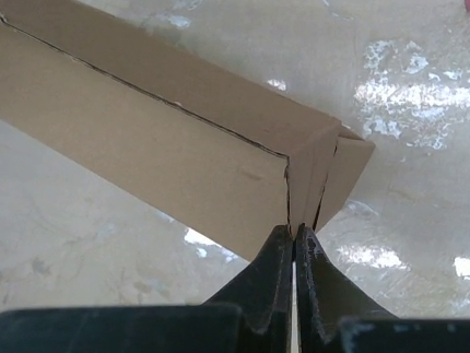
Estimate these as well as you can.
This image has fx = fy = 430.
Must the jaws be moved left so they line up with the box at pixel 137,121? yep
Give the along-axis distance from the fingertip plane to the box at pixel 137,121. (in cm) 5 centimetres
